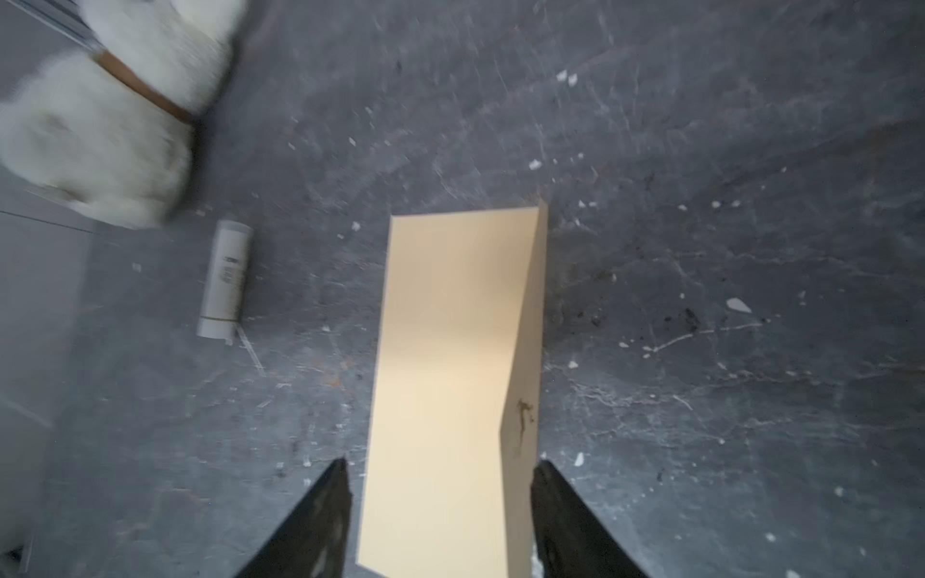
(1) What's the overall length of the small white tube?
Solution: about 9.8 cm
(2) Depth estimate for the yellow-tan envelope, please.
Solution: about 20.5 cm
